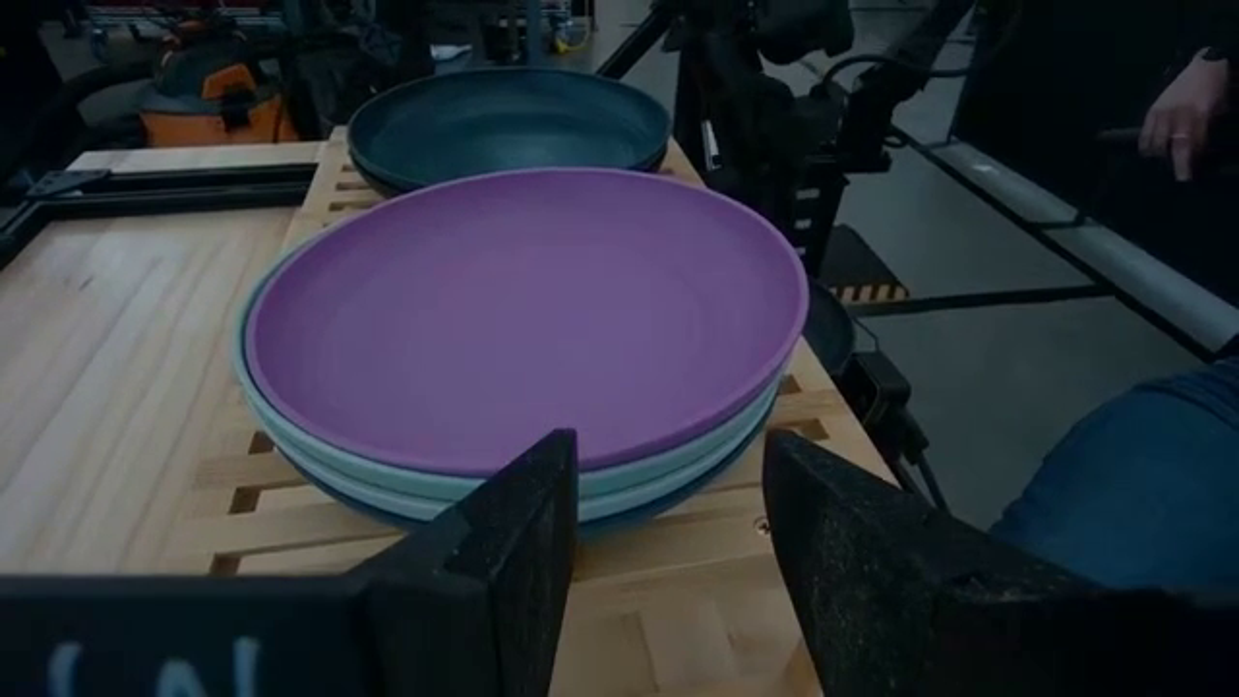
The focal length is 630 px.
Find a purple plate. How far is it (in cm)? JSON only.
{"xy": [531, 301], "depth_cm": 26.9}
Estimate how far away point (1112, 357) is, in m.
1.792
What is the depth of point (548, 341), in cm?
24.7
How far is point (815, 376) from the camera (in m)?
0.292
